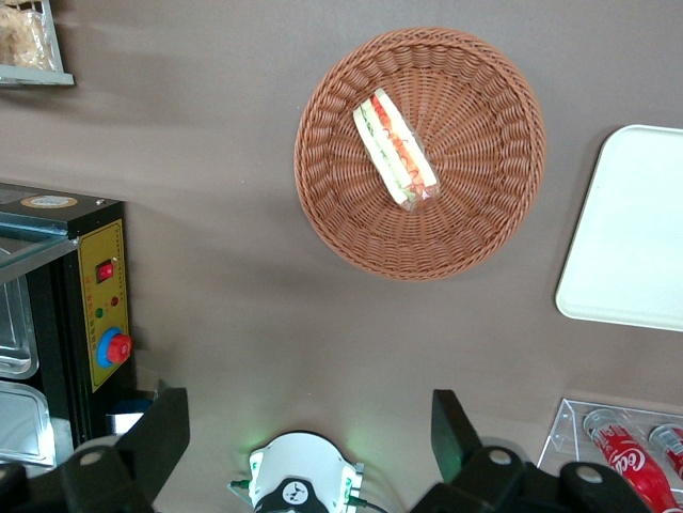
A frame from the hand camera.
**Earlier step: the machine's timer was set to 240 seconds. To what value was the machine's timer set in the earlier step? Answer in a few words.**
240 seconds

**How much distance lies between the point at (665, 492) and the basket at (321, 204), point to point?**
22.7 in.

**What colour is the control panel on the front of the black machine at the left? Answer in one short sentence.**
The control panel is yellow.

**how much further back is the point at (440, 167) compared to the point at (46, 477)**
16.7 in.

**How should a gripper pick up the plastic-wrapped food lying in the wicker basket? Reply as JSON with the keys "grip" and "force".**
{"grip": "across the narrow width, near the middle", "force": "gentle, to avoid squashing it"}

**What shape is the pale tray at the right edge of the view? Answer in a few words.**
Rectangular with rounded corners

